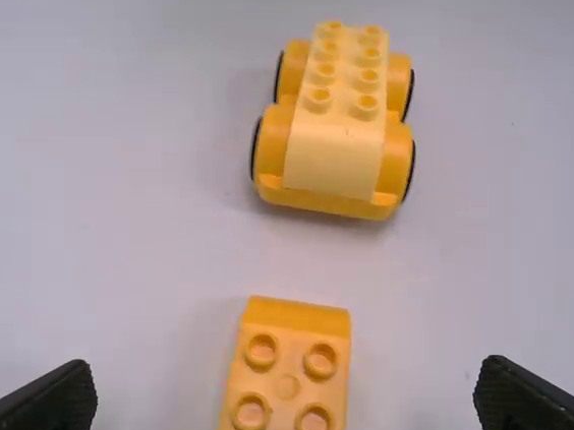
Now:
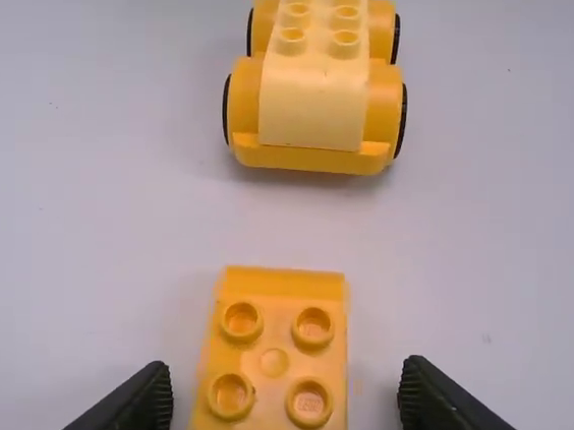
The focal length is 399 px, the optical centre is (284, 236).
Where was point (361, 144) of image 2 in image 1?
[373, 195]
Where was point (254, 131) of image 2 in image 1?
[279, 175]
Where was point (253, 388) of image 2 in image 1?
[270, 409]
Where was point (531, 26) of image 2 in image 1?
[536, 82]
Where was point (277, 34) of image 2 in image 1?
[306, 91]
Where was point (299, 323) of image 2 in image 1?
[310, 355]
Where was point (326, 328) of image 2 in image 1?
[332, 361]
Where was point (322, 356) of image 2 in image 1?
[327, 385]
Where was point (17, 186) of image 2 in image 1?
[61, 202]
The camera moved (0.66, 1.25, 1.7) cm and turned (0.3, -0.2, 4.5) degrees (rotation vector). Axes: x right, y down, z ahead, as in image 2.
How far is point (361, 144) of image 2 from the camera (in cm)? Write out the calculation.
In image 1: (373, 195)
Lens distortion: small
With the camera's turn undone = (373, 195) rotated by (-0.3, 0.2, -4.5) degrees = (371, 190)
Disparity in y = 190 - 144 = 46 px
Pixels from centre = 190 - 236 = -46 px
Depth = (focal length · move down - pixels from centre · move ahead) / disparity = (399 · 1.25 - (-46) · 1.7) / 46 = (498.75 - (-78.2)) / 46 = 576.95 / 46 = 12.5 cm
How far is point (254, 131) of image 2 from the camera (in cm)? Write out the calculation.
In image 1: (279, 175)
Lens distortion: small
With the camera's turn undone = (279, 175) rotated by (-0.3, 0.2, -4.5) degrees = (276, 178)
Disparity in y = 178 - 131 = 47 px
Pixels from centre = 178 - 236 = -58 px
Depth = (focal length · move down - pixels from centre · move ahead) / disparity = (399 · 1.25 - (-58) · 1.7) / 47 = (498.75 - (-98.6)) / 47 = 597.35 / 47 = 12.7 cm
